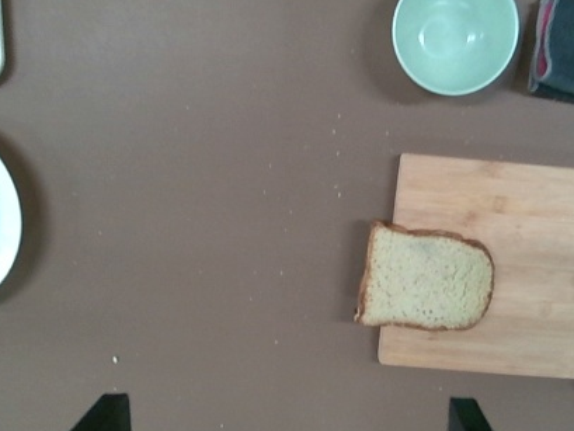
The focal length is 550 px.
<question>If the cutting board at <525, 209> were slid sideways to the nearer side edge of the photo, which edge would it reach, left or right?</question>
<answer>Right.</answer>
<question>Which half of the photo should I crop off to remove the mint round bowl at <456, 24>, right or left?</question>
<answer>Right.</answer>
